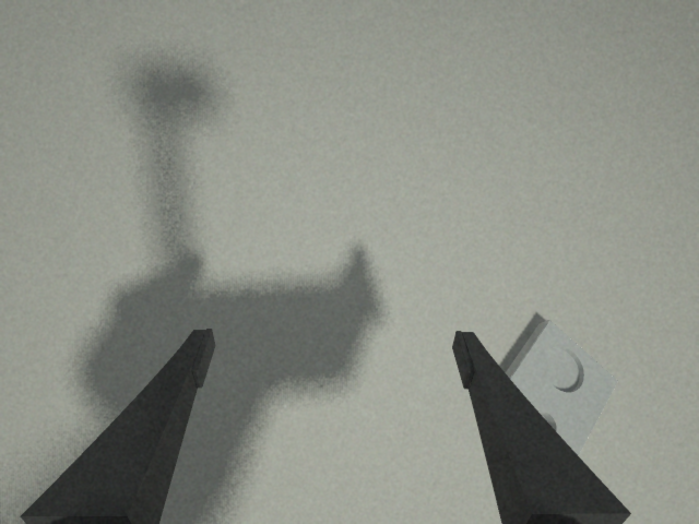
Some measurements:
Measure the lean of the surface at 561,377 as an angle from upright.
approximately 90°
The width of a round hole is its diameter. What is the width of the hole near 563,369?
approximately 3cm
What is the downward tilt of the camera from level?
approximately 64°
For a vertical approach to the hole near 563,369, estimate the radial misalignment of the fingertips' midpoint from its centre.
approximately 15cm
